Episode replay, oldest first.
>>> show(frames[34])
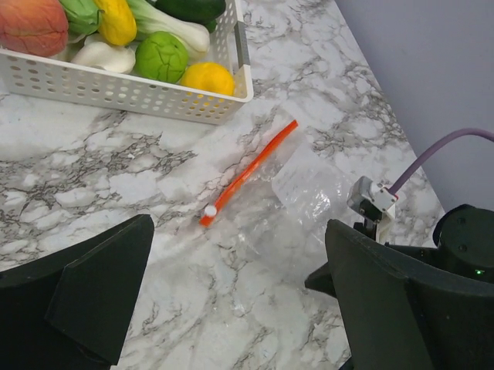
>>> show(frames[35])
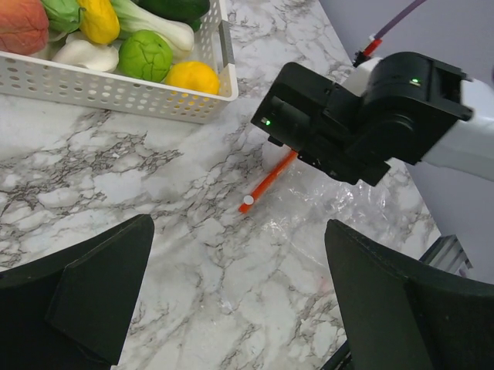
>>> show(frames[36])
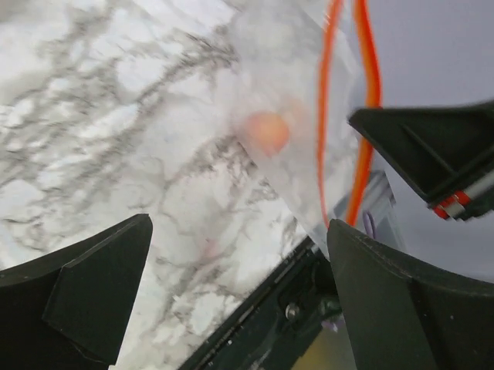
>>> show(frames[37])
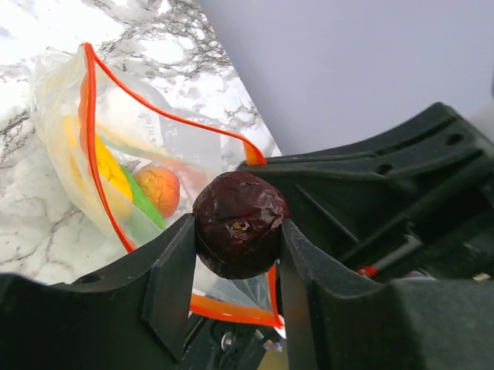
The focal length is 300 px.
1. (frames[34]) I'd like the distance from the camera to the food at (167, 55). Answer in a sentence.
It's 0.387 meters away.
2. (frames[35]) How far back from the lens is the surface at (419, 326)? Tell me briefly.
Somewhere near 0.066 meters.
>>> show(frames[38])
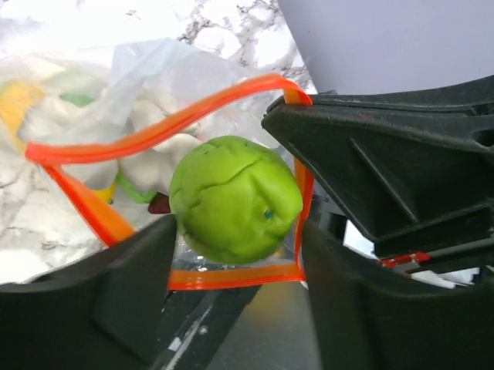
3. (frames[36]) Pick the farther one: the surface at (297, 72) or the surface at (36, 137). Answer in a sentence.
The farther one is the surface at (297, 72).
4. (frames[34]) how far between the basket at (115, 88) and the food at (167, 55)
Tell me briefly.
Best guess: 0.082 meters.
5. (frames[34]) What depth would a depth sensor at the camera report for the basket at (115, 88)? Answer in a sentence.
I'd say 0.352 meters.
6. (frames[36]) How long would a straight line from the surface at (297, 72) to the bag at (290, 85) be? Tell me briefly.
roughly 0.039 meters
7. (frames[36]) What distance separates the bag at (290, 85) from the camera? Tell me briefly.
0.532 meters, roughly.
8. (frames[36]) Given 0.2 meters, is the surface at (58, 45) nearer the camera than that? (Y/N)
N.
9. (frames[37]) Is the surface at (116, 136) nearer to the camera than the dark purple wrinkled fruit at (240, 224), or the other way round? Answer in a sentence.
I'd say the dark purple wrinkled fruit at (240, 224).
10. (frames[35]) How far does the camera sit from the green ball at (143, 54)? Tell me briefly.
0.382 meters, roughly.
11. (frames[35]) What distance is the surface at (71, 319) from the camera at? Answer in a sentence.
The camera is 0.082 meters from the surface at (71, 319).
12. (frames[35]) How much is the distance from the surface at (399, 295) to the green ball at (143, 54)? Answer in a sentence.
It comes to 0.404 meters.
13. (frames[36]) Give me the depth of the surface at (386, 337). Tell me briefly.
Estimated at 0.084 meters.
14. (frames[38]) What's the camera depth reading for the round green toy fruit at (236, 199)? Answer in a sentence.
The depth is 0.130 meters.
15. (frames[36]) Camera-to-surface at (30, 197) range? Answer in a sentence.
The surface at (30, 197) sits about 0.289 meters away.
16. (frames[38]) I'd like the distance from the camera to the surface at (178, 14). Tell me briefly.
0.378 meters, roughly.
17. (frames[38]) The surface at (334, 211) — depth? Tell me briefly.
0.374 meters from the camera.
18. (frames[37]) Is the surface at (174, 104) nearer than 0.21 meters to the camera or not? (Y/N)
N.
